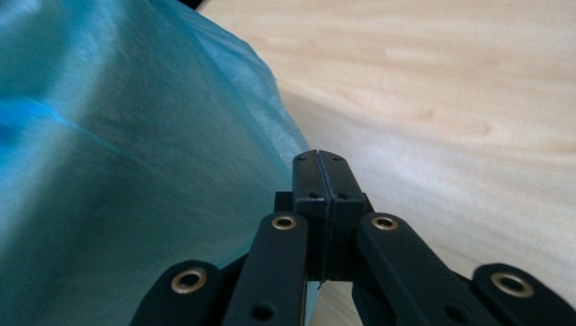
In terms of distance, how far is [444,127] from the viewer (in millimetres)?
232

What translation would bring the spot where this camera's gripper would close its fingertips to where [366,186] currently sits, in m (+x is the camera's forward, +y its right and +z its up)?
(0.124, 0.054, -0.013)

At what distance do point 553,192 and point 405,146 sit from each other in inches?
3.75

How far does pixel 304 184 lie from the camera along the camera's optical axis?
0.089 m

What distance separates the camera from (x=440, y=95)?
24.7 cm

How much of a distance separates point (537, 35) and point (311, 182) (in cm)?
26.6

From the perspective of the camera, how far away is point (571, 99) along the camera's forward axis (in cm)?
20.2

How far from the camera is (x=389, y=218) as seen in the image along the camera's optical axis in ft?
0.245

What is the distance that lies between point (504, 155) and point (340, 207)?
185 mm

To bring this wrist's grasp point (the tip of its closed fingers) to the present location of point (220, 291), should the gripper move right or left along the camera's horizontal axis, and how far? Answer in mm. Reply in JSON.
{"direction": "left", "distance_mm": 22}

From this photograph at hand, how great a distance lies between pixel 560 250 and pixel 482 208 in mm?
42

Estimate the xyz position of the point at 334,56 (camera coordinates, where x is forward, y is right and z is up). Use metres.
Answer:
(0.330, 0.053, 0.119)

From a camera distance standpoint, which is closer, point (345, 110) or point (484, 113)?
point (484, 113)

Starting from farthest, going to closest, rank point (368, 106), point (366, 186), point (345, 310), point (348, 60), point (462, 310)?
point (348, 60), point (368, 106), point (366, 186), point (345, 310), point (462, 310)

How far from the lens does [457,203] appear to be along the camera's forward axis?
0.202 metres

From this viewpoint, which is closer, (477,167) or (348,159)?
(477,167)

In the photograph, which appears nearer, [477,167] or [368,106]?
[477,167]

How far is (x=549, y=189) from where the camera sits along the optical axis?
0.598 feet

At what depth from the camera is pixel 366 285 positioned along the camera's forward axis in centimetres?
7.5

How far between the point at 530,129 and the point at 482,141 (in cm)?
2.9

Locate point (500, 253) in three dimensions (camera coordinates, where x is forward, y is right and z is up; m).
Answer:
(0.178, 0.130, -0.055)

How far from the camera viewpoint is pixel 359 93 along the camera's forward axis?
0.944 ft

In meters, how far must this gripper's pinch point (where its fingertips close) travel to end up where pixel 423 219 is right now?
0.131

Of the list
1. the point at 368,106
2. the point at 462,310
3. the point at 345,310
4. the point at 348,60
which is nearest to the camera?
the point at 462,310

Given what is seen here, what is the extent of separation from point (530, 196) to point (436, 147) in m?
0.066

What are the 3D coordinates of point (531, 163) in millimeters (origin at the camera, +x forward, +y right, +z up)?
(193, 161, -1)

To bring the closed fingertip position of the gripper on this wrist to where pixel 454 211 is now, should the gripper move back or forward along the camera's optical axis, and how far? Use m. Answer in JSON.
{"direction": "forward", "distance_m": 0.087}
